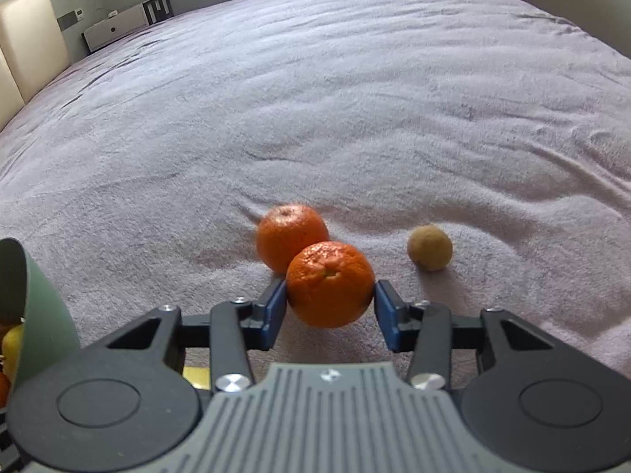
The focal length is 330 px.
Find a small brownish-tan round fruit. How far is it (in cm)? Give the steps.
Pixel: (430, 248)
Endpoints: (411, 231), (447, 264)
Span in the image = sqrt((447 - 411)^2 + (264 - 231)^2) = 49 px
Real span: about 2.9 cm
Depth = focal length * real span / span in the image = 330 * 2.9 / 49 = 19.5 cm
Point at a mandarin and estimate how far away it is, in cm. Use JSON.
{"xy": [330, 284], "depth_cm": 12.3}
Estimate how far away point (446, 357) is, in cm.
6.7
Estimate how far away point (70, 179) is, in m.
0.37
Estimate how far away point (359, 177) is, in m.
0.27
